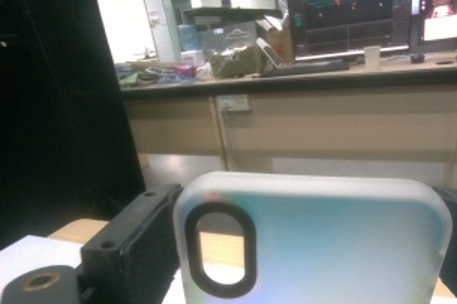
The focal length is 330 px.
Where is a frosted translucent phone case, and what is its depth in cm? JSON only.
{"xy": [348, 235], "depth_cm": 7.8}
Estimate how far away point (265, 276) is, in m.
0.083
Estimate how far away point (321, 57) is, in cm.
176.8
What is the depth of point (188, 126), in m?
1.843
